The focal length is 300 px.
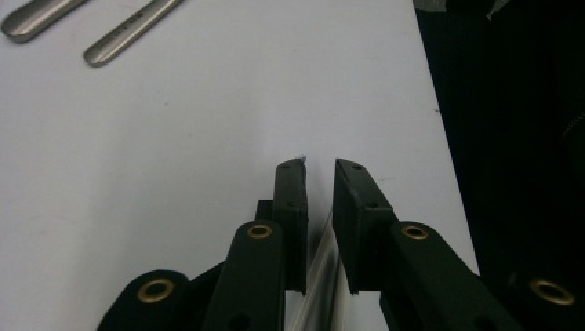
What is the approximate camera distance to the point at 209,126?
0.139 m

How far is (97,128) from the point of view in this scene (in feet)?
0.456

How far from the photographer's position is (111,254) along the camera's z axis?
11.8 centimetres

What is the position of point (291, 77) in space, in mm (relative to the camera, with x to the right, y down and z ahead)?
(0, -44, 150)

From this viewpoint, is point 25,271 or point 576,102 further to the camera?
point 576,102

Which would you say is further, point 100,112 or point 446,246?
point 100,112

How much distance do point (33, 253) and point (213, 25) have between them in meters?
0.134

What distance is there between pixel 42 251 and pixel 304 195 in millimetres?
112

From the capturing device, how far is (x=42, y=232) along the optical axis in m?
0.121

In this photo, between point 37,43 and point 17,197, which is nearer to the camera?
point 17,197

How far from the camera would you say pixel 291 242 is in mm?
75

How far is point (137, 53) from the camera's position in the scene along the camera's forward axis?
156 mm

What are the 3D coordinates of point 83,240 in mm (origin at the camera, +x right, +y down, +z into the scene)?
(-84, 31, 120)

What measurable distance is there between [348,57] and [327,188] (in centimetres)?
7.3

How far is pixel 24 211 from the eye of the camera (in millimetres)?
124

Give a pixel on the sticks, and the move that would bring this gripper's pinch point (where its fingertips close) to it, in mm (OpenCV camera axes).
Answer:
(322, 265), offset (-1, 26, -15)

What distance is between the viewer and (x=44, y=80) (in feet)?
0.490

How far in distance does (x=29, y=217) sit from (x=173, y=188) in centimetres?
5.9
